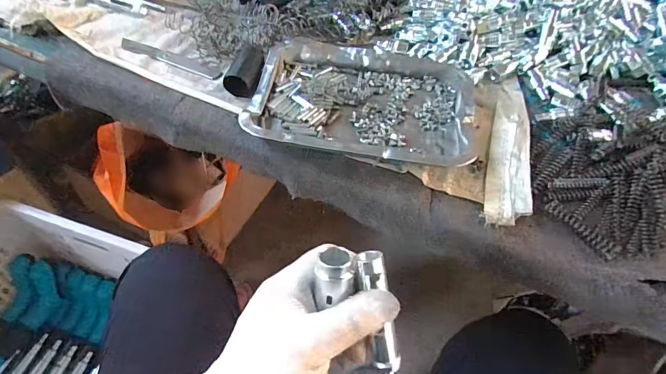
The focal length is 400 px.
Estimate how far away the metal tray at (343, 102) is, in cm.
47.0
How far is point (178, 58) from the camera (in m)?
0.512
